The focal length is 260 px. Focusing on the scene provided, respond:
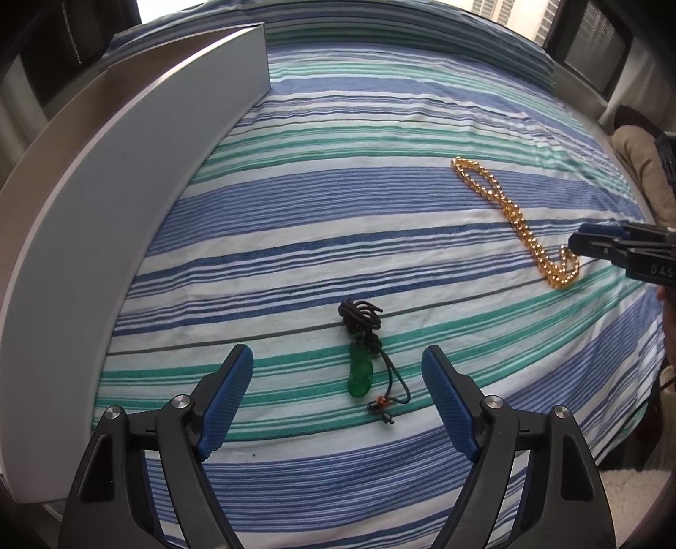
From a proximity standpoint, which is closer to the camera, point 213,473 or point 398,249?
point 213,473

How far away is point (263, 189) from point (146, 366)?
0.16 m

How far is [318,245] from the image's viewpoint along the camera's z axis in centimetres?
17.2

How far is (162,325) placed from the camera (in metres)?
0.14

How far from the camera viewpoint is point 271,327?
5.88 inches

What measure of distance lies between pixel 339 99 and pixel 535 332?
1.011 ft

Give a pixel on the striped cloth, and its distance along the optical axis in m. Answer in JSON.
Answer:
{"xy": [338, 236], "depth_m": 0.176}

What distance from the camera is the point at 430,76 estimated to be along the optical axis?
1.007 ft

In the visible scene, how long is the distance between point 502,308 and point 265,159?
0.23 meters

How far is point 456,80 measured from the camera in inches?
12.37

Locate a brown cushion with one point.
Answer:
[646,168]

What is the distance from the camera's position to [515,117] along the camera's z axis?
0.28m

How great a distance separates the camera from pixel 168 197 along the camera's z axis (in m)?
0.17

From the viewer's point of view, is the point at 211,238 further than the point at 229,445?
Yes

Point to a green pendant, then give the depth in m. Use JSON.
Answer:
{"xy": [359, 373], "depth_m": 0.140}

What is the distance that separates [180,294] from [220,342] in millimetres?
45

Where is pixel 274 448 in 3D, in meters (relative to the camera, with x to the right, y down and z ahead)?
(-0.035, 0.096, 0.121)

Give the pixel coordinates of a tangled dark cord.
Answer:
[361, 316]

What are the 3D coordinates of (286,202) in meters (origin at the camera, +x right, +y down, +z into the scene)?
(-0.038, -0.056, 0.185)

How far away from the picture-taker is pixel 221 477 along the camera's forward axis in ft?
0.36

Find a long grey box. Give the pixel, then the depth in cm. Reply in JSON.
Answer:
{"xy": [126, 178], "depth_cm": 12.1}

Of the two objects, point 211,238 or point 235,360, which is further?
point 211,238
